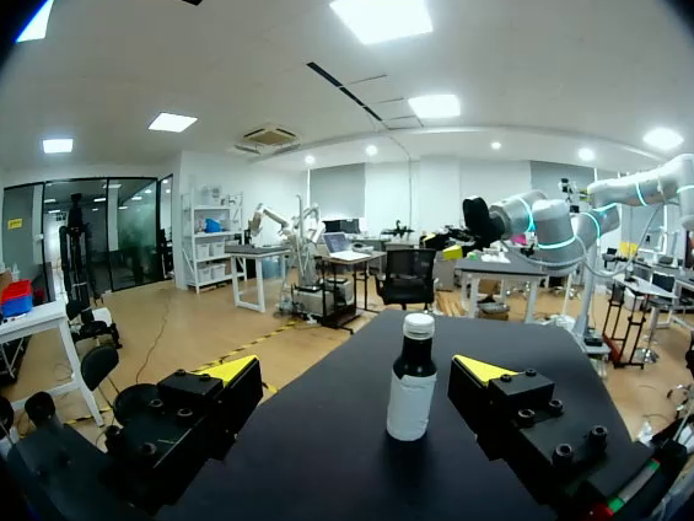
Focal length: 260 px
What's the depth to the spot at pixel [431, 171]? (Unit: metres) No need to be exact. Answer in a sentence.
From where the picture was taken, the spot at pixel [431, 171] is about 4.4 m away.

What's the depth to the spot at pixel [200, 155]? (Unit: metres) No need to be exact. Answer in a sentence.
From where the picture was taken, the spot at pixel [200, 155] is about 4.0 m away.

What's the depth to the spot at pixel [321, 230]? (Unit: metres) No need to be exact. Answer in a sentence.
From where the picture was taken, the spot at pixel [321, 230] is about 3.4 m away.

What's the depth to the spot at pixel [301, 304]? (Unit: metres) No need to be exact. Answer in a sentence.
From where the picture was taken, the spot at pixel [301, 304] is about 2.8 m away.

What's the depth to the spot at pixel [452, 135]? (Unit: metres) No need to be exact. Answer in a sentence.
From where the picture was taken, the spot at pixel [452, 135] is about 3.1 m away.

What's the depth to the spot at pixel [539, 347]? (Unit: metres) No need to be exact. Answer in a sentence.
From where the picture was taken, the spot at pixel [539, 347] is about 0.6 m away.

How far does the spot at pixel [200, 155] sit from the spot at pixel [452, 135]? (Unit: metres) No need to be exact. Answer in a sentence.
Measured point to point, the spot at pixel [452, 135] and the spot at pixel [200, 155] are 4.3 m apart.

What's the distance from my viewpoint to the spot at pixel [419, 82]? (Unit: metres) No need to be exact. Answer in a sentence.
From the lens, the spot at pixel [419, 82] is about 2.0 m away.

